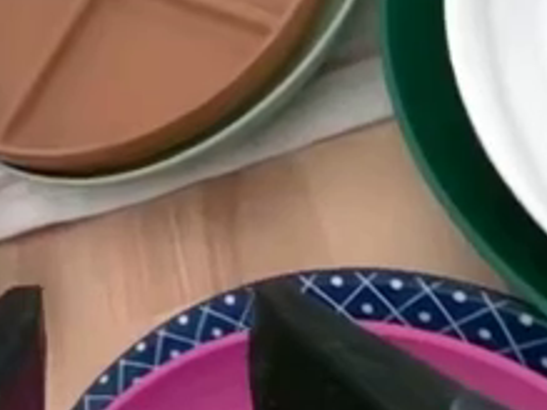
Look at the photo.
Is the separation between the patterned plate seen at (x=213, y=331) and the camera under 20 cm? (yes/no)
no

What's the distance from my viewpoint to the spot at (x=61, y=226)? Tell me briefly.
Estimated at 31.9 cm.

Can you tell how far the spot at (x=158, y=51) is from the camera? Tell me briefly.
Maybe 30.6 cm.

